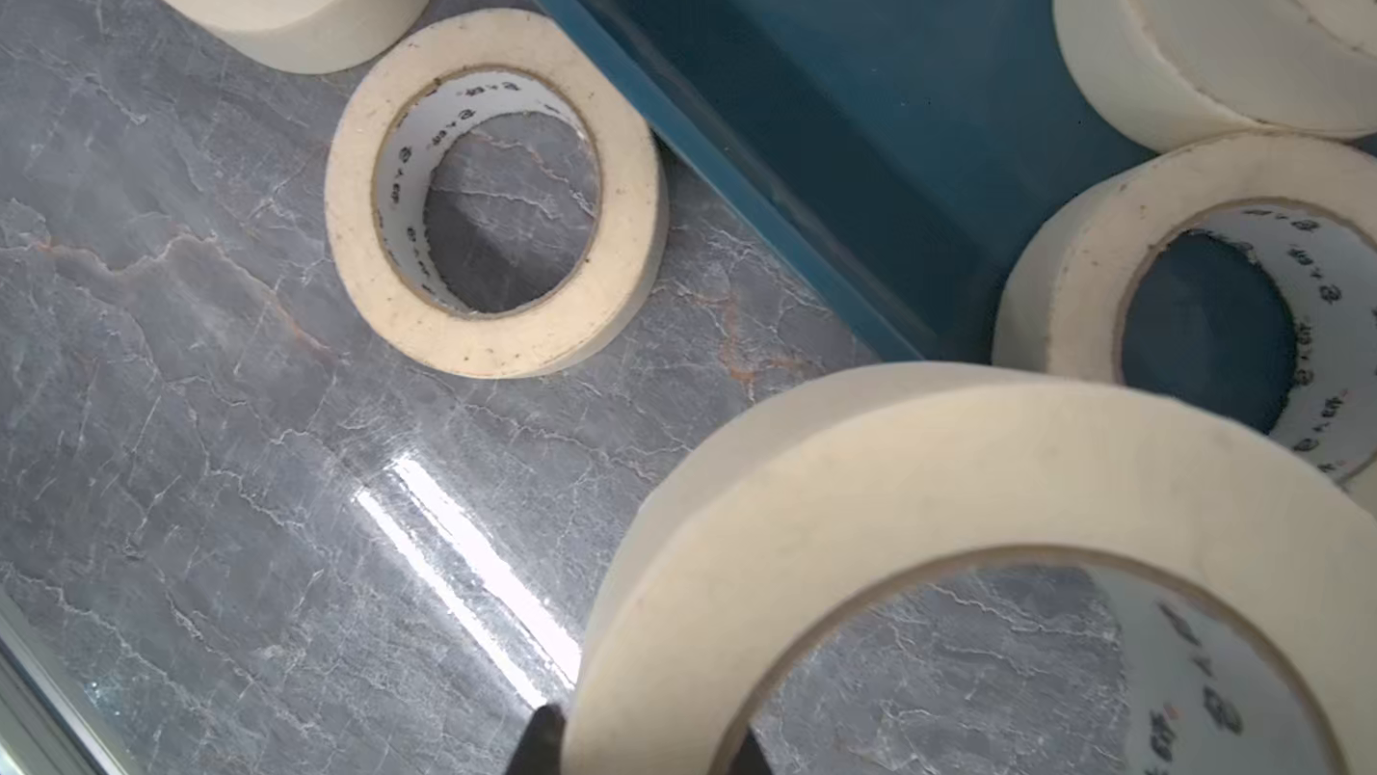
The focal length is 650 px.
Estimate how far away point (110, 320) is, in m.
0.279
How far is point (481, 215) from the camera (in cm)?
25.8
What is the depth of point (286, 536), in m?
0.268
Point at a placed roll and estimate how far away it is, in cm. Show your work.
Location: (490, 63)
Opposite edges: (369, 73), (613, 337)
Size in the image = √((613 - 369)² + (337 - 73)²) = 359 px
Physical size ≈ 12.0 cm
Depth = focal length × physical size / size in the image = 650 × 12.0 / 359 = 21.7 cm
